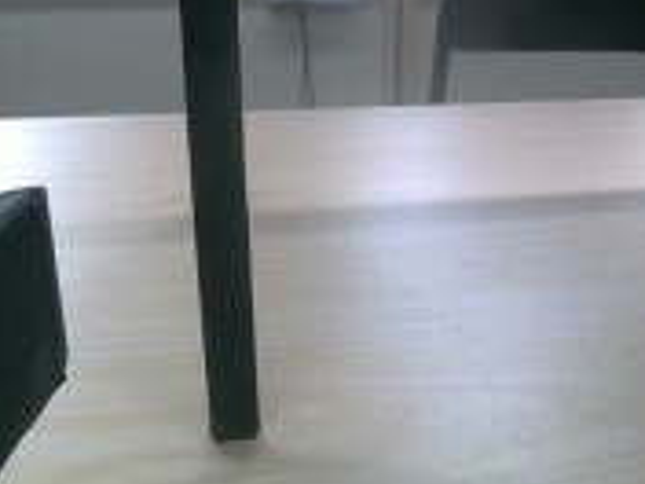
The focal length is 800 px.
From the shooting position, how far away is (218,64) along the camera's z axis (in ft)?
0.577

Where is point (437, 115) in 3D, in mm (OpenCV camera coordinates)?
(78, -85, 526)

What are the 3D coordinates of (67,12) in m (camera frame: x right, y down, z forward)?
(-0.469, -0.424, 1.455)

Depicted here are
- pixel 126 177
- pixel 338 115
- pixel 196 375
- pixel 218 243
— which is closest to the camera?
pixel 218 243

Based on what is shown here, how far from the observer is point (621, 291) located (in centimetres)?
29.4

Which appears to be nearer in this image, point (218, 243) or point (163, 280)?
point (218, 243)

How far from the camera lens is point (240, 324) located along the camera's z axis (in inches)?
7.92

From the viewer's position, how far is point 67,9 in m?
1.453

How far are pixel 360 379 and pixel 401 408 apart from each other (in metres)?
0.018

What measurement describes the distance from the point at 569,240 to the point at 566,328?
7.5 cm

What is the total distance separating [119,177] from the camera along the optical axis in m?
0.418

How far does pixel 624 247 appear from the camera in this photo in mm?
330

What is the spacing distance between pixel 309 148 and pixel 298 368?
229 mm

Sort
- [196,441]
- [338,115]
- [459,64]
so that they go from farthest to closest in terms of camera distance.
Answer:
[459,64], [338,115], [196,441]

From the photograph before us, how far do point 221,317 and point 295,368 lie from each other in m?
0.058

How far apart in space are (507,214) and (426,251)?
5.9cm

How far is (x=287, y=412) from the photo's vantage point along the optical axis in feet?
0.755

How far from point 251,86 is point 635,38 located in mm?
791

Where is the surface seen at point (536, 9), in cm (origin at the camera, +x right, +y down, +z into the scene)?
(26.2, -28.3, 93.5)

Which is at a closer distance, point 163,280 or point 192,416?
point 192,416

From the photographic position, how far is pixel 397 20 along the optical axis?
1.537 metres

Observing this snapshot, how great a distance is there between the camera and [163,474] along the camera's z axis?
20.8 centimetres

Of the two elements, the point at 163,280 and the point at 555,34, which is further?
the point at 555,34
